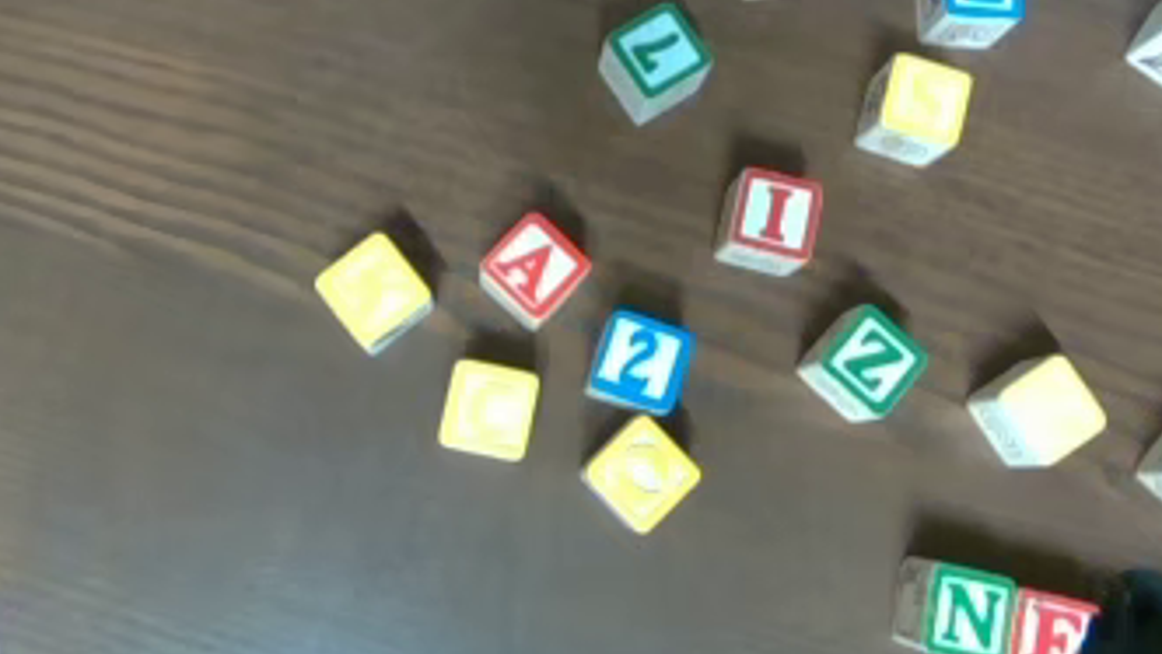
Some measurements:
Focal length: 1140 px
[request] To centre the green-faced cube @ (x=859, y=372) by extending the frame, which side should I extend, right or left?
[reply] Right
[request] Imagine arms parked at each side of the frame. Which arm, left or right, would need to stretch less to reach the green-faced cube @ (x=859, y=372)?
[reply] Right
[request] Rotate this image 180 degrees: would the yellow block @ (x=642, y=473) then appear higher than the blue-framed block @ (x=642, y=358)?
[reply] Yes
